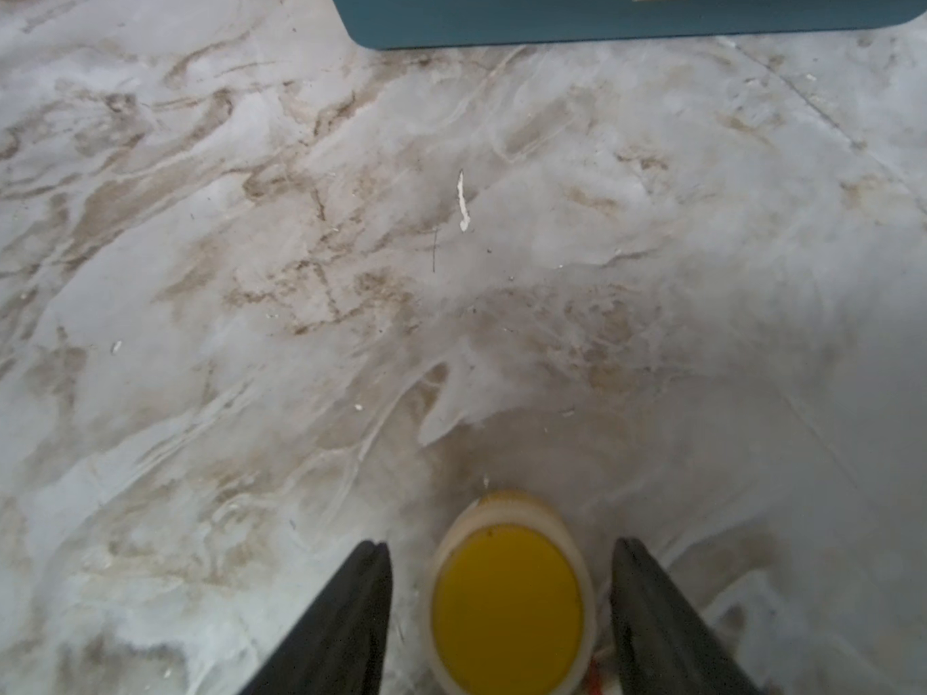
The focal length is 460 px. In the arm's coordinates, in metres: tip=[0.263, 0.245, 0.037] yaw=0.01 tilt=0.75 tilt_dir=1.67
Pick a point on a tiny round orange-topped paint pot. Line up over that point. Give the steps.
Tiny round orange-topped paint pot: pixel (508, 610)
Spot straight below the gripper: (503, 563)
Error right in the image ≈ 0.002 m
Error up in the image ≈ -0.008 m
Image right, in the arm's axes = (cos(yaw), sin(yaw)) = (cos(0.01), sin(0.01)) = (1.000, 0.010)
Image up, in the arm's axes = (-sin(yaw), cos(yaw)) = (-0.010, 1.000)
Move = error right × image right + error up × image up = 0.002 × (1.000, 0.010) + (-0.008) × (-0.010, 1.000) = (0.002, -0.008) m
New position = tip + move = (0.263, 0.245) + (0.002, -0.008) = (0.265, 0.237) m
Length of the move = √(0.002² + (-0.008)²) = 0.008 m
Lined up before moving (within 0.02 m)? 0.008 < 0.02, so yes
